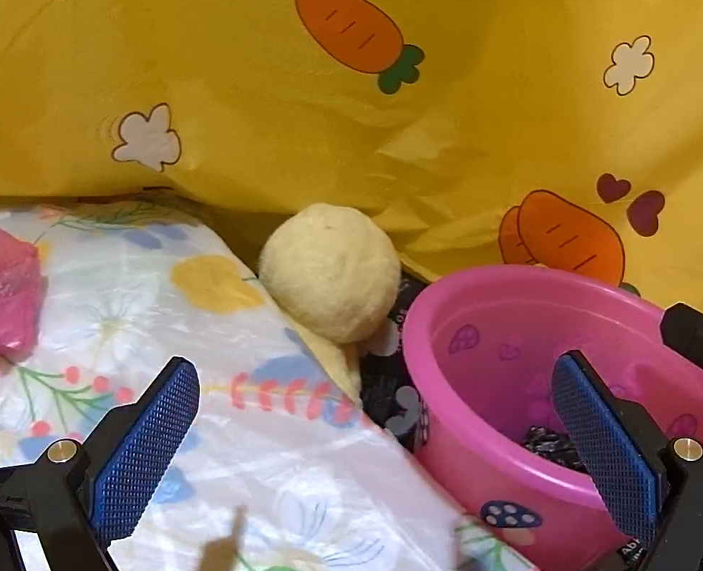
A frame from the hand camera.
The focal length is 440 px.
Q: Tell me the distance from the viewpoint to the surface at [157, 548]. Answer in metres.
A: 0.166
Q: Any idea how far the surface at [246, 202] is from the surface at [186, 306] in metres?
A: 0.170
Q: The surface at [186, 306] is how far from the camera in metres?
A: 0.310
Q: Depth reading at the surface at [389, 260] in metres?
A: 0.425
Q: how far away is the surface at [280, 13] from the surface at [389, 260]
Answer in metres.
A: 0.282
